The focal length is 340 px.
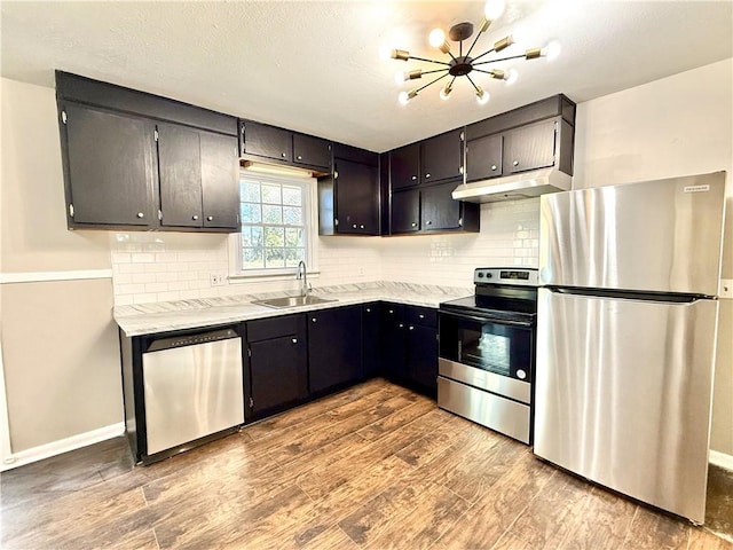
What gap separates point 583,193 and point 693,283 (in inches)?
27.0

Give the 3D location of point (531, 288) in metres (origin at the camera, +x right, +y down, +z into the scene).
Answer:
(1.41, 0.11, 2.90)

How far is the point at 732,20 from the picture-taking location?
5.46 feet

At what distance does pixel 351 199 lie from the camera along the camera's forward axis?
12.1 ft

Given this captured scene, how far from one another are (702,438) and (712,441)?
2.72 ft

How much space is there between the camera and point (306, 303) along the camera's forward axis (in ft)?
11.5

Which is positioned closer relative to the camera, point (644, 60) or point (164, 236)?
point (644, 60)

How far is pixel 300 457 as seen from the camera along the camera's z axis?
231 cm

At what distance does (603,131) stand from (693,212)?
119 cm

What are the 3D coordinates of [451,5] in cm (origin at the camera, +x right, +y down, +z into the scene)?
(38, -121, 154)

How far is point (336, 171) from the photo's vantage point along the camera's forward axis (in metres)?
3.55

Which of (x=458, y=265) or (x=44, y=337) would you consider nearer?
(x=44, y=337)

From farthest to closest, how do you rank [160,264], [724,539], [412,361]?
[412,361]
[160,264]
[724,539]

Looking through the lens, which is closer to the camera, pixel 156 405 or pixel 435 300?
pixel 156 405

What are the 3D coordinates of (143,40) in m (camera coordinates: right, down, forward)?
(-1.17, -1.23, 1.79)

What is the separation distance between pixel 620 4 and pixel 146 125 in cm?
283

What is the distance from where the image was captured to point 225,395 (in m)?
2.52

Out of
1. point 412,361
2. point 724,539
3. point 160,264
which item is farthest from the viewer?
point 412,361

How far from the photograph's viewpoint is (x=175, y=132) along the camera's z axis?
252 cm

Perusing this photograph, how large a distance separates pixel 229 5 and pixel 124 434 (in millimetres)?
2963

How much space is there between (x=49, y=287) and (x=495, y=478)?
3201mm

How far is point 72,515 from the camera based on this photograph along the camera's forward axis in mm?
1818

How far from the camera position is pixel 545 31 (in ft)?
5.65
